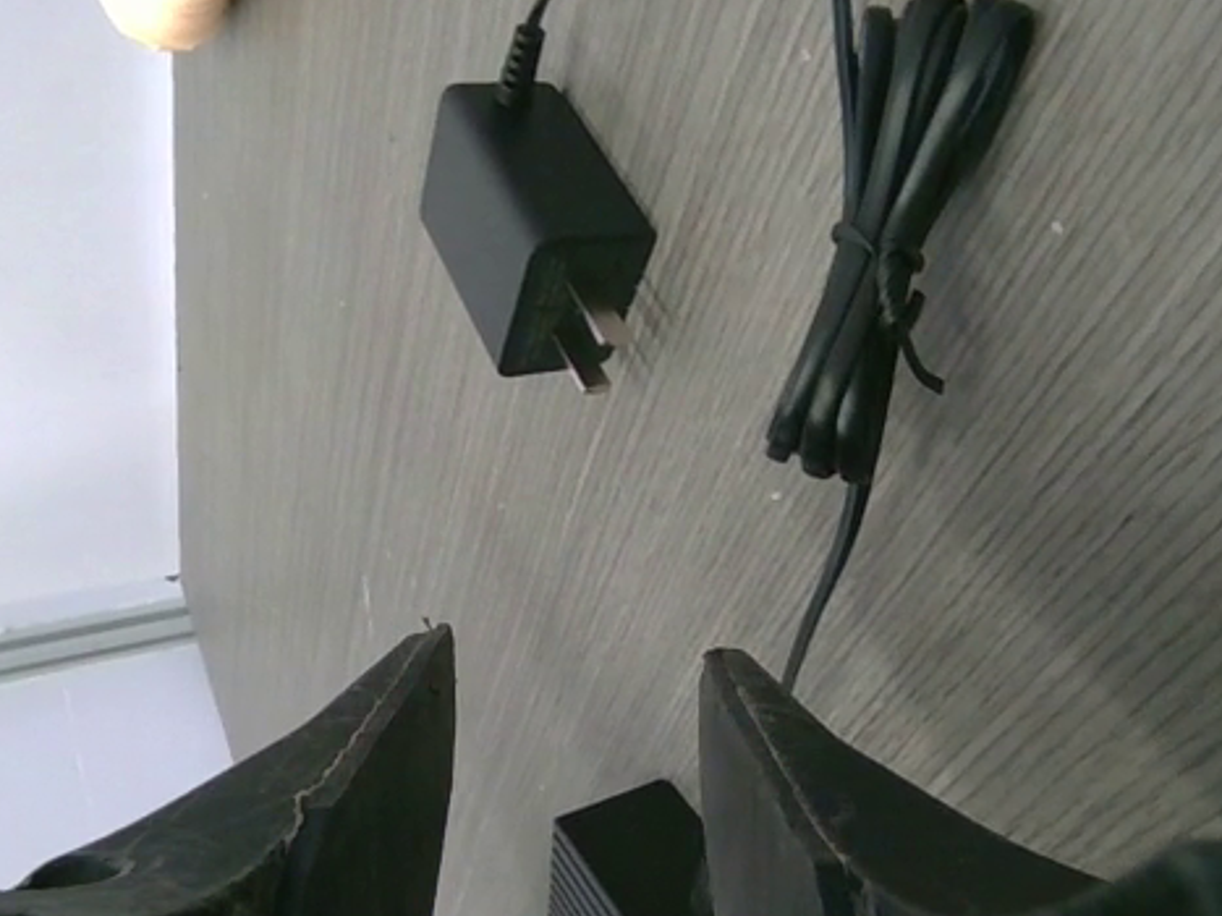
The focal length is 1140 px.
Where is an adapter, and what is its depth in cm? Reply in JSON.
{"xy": [529, 213], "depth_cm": 20.6}
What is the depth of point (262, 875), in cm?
7.4
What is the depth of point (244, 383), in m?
0.554
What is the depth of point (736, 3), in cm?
17.9
